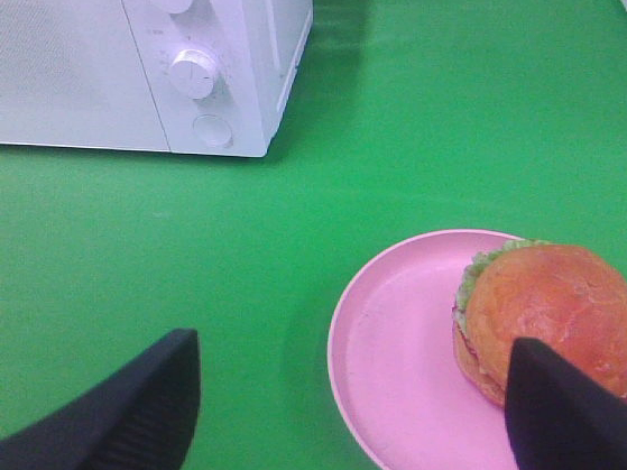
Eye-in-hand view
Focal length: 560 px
**Question:** To slide the burger toward the centre of the photo, which side of it should you push on, right or left?
**Answer:** right

**Question:** To measure how far the burger is from the gripper, holding the tape's zero end at the gripper, which way would the tape run as seen from the camera, left or right?
**Answer:** right

